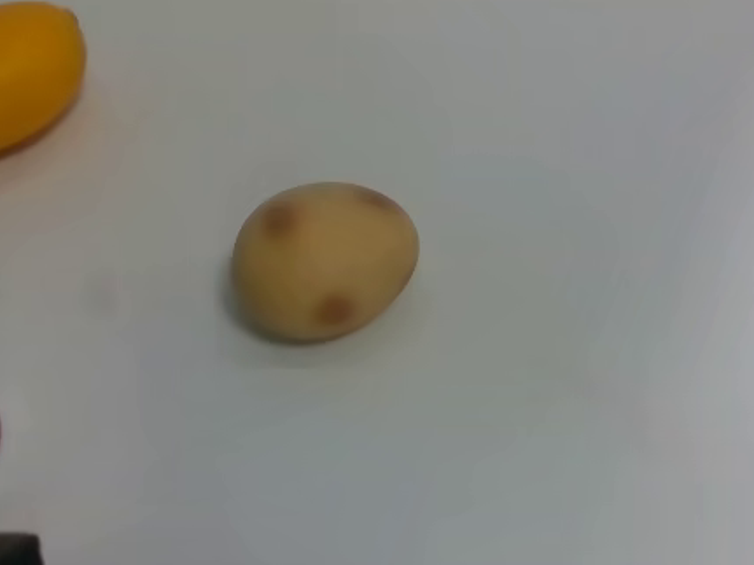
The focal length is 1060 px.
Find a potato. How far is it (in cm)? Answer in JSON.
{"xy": [324, 263], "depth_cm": 40.9}
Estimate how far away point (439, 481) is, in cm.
41.2
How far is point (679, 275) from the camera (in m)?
0.471
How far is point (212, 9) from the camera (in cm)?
57.1
